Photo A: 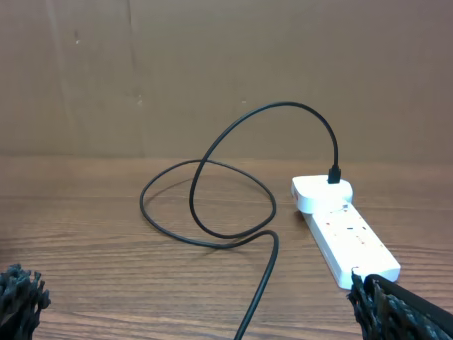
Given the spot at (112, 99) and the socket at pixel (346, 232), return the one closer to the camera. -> socket at pixel (346, 232)
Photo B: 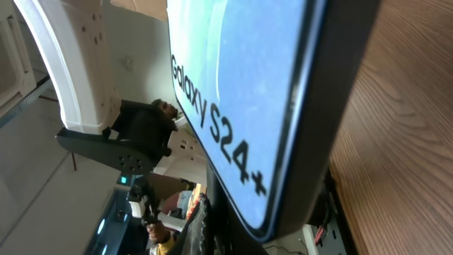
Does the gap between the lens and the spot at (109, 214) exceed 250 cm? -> Yes.
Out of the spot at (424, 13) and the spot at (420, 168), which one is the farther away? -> spot at (424, 13)
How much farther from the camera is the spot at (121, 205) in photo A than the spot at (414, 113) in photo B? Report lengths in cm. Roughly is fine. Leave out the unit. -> 12
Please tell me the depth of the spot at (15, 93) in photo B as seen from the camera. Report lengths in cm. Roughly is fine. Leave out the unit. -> 259
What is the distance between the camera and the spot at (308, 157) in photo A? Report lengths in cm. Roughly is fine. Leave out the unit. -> 63
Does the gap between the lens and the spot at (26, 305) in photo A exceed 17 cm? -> No.
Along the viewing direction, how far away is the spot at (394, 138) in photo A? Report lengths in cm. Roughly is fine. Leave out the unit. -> 61
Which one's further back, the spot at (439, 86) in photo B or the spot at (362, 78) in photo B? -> spot at (362, 78) in photo B
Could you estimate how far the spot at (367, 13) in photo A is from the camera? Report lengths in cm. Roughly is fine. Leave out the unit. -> 52
